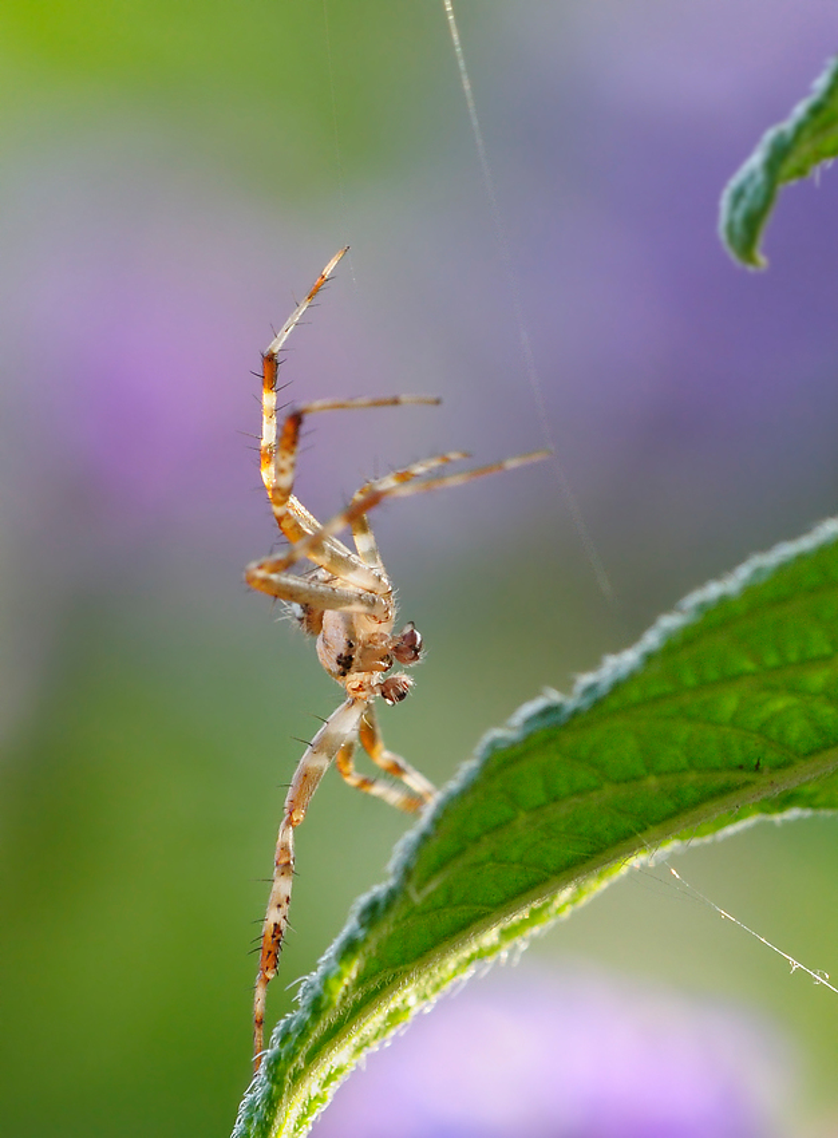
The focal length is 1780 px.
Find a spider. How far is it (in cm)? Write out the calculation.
Location: (339, 621)
Endpoints: (259, 1063), (339, 253)
Span in the image = √((339 − 259)² + (1063 − 253)²) = 814 px
Physical span ≈ 1.9 cm
Depth = focal length × physical span / span in the image = 1780 × 1.9 / 814 = 4.2 cm
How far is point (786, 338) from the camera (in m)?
0.056
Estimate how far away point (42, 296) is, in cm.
5.5
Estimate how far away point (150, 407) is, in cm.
5.3
